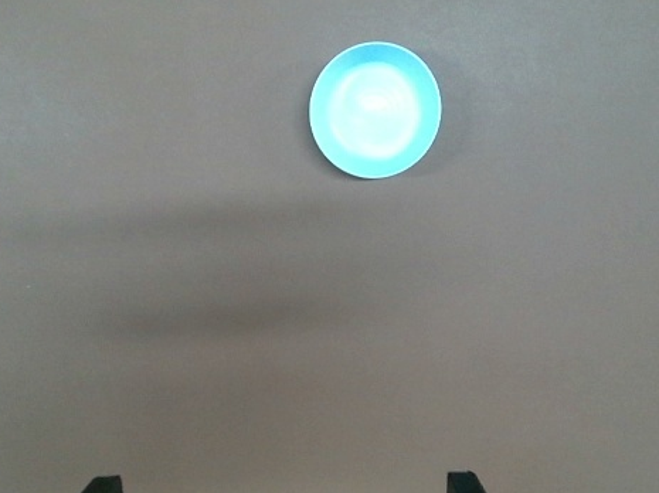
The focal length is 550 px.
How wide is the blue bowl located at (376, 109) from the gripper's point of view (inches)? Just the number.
4.9

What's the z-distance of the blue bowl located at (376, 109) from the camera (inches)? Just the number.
21.1

